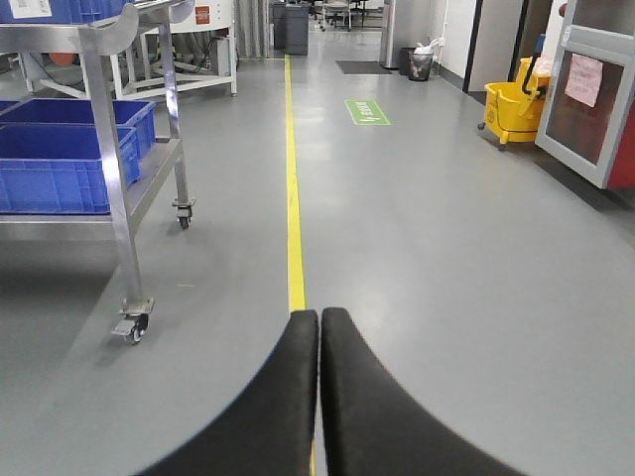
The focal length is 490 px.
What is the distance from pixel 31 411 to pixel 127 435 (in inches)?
10.87

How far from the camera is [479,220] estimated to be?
90.64 inches

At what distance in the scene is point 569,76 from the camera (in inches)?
103.49

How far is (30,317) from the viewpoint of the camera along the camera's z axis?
1583 millimetres

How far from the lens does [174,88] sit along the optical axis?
1910 millimetres

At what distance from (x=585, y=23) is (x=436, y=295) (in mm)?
1743

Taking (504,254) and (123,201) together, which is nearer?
(123,201)

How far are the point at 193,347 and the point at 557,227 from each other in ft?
5.57

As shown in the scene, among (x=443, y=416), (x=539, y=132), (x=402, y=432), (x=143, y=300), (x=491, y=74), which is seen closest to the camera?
(x=402, y=432)

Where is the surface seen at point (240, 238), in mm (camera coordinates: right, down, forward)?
(-330, 66, 2088)

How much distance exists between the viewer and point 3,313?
5.230ft

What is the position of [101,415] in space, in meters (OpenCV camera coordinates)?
(-0.545, 0.485, 1.246)

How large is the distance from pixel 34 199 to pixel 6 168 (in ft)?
0.35

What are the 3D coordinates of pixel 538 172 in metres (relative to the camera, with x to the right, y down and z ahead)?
(1.284, -0.299, 2.884)

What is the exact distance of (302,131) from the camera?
348.8 centimetres

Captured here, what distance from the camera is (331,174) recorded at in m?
2.78

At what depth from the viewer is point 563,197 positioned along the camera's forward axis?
256.2cm

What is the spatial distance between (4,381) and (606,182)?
8.402ft

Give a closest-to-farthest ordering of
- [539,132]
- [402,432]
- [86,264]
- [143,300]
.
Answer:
[402,432] → [143,300] → [86,264] → [539,132]

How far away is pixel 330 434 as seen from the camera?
0.09 metres

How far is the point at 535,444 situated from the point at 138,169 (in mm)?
1383

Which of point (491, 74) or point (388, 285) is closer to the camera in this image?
point (388, 285)

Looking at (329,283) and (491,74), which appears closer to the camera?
(329,283)
